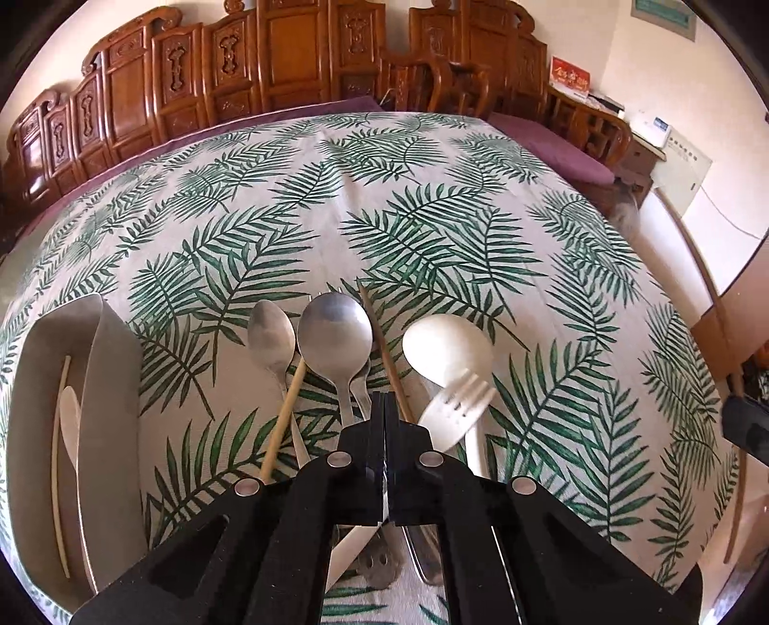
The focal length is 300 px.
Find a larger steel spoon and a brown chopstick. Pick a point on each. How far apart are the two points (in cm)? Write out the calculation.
Larger steel spoon: at (335, 332), depth: about 16.4 cm
Brown chopstick: at (385, 351), depth: about 17.5 cm
Gap across the image: about 3.0 cm
Depth gap = 17.5 - 16.4 = 1.1 cm
Straight-line distance = sqrt(gap across the image^2 + depth gap^2) = sqrt(3.0^2 + 1.1^2) = 3.2 cm
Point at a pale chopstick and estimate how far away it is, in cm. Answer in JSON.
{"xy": [284, 418], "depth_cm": 14.8}
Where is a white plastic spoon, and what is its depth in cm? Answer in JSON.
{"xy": [447, 349], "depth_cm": 15.5}
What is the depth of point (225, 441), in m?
0.138
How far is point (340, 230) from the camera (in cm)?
23.8
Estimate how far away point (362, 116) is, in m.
0.440
